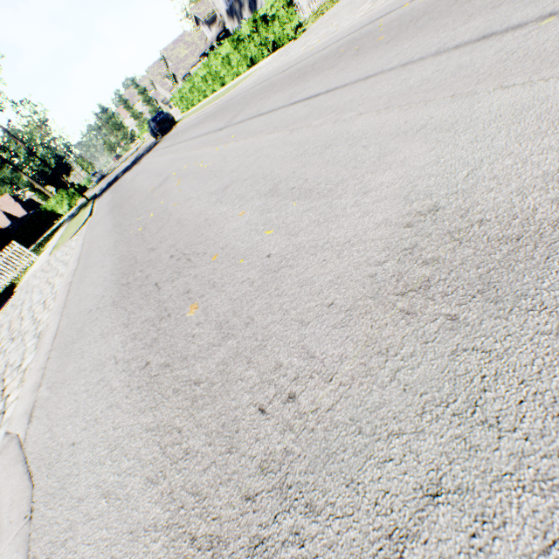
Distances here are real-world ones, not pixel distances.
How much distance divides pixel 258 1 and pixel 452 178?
111ft

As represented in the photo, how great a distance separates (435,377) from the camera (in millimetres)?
1027

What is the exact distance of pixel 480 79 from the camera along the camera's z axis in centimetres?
213

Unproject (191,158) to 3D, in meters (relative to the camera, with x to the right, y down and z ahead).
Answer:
(-2.40, -3.31, 7.66)

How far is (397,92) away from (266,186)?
1619 millimetres

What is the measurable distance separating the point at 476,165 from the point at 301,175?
1581 mm

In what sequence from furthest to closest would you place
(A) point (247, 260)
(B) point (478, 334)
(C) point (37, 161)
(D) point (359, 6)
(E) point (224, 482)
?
(C) point (37, 161)
(D) point (359, 6)
(A) point (247, 260)
(E) point (224, 482)
(B) point (478, 334)

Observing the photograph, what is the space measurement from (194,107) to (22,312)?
83.2 ft

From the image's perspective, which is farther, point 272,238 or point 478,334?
point 272,238

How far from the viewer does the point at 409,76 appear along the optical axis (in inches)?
115

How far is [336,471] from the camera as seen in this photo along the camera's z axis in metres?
1.01

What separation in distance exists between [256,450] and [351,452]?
1.47ft

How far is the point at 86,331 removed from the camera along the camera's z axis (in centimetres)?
341

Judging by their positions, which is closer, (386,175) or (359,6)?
(386,175)

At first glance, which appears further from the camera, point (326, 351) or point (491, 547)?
point (326, 351)

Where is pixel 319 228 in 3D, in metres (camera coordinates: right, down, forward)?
(0.29, -0.38, 2.06)

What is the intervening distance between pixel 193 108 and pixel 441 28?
27.4 m

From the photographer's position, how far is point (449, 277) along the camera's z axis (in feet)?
4.12

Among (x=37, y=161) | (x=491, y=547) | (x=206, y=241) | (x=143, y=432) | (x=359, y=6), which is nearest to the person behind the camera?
(x=491, y=547)

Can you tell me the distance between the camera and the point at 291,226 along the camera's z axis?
2301 millimetres

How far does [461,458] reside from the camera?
2.78 ft

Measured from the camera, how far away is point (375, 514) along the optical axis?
0.88 m

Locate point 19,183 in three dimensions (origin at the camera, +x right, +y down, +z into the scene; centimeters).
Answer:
(-4657, -1714, 5009)
